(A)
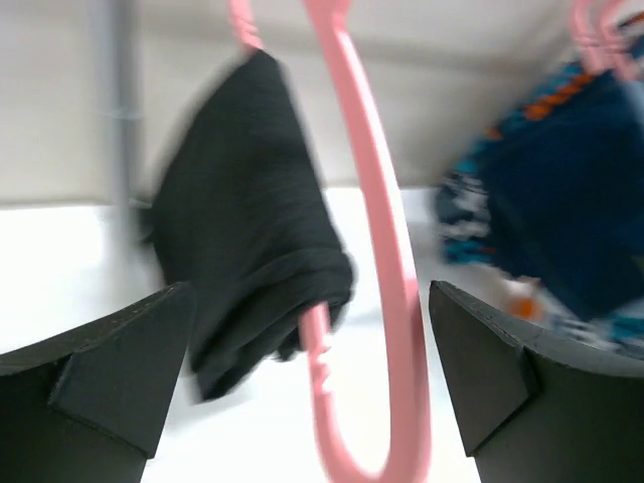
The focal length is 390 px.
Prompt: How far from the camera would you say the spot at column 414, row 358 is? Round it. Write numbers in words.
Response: thirteen centimetres

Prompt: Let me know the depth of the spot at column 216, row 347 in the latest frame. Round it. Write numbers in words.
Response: twenty-three centimetres

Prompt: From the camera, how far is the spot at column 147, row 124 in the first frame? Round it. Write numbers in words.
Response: fifty centimetres

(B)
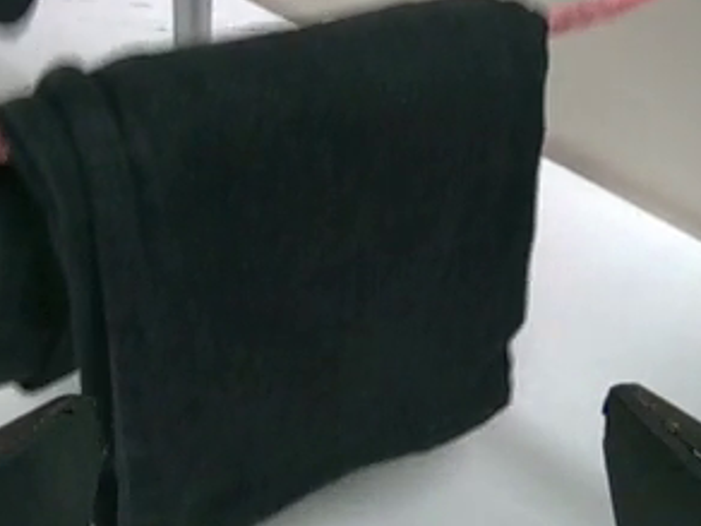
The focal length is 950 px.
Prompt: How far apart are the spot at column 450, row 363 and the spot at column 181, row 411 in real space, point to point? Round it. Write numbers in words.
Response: fourteen centimetres

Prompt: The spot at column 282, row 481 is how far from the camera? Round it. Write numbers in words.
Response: forty-two centimetres

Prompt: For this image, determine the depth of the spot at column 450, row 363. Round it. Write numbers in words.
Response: forty-four centimetres

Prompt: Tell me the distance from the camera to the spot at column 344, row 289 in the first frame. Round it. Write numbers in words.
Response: twenty centimetres

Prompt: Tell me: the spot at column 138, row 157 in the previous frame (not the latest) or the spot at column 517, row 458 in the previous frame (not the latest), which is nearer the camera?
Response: the spot at column 517, row 458 in the previous frame (not the latest)

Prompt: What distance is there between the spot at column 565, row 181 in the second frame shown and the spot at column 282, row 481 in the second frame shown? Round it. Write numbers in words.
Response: thirty-nine centimetres

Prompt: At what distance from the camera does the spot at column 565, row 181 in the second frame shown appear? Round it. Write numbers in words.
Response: seventy-two centimetres

